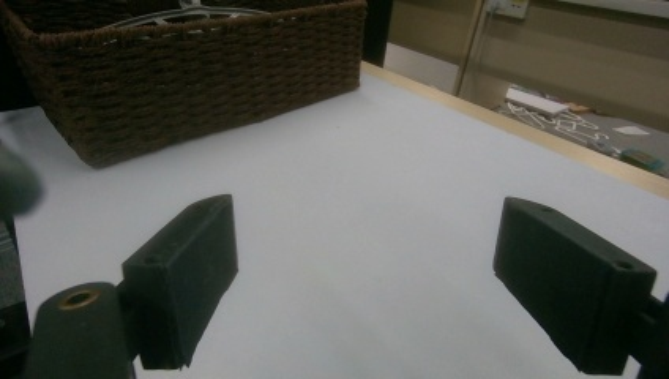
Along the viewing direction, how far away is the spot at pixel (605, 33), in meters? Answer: About 1.318 m
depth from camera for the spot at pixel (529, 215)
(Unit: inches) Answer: About 3.4 in
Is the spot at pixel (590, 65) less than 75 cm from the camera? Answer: Nope
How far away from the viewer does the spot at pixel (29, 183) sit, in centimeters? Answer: About 31.1 cm
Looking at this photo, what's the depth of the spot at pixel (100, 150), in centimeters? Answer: About 32.6 cm
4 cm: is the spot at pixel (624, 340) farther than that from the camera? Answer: Yep
